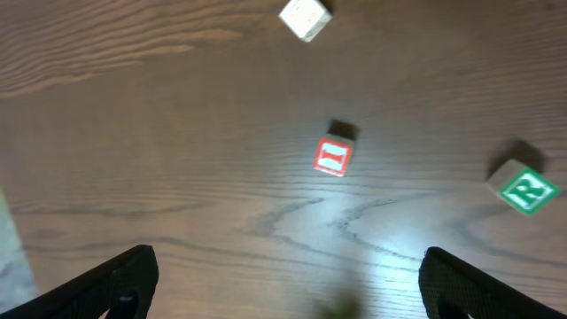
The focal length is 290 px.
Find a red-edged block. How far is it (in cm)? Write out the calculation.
Pixel: (333, 155)
Opposite edges: (317, 151), (349, 162)
Size in the image = √((349 - 317)² + (162 - 151)²) = 34 px
Physical size ≈ 3.1 cm
Depth = focal length · physical size / size in the image = 290 · 3.1 / 34 = 26.4 cm
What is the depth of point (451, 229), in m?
0.274
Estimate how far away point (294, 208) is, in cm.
32.2
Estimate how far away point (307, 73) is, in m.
0.283
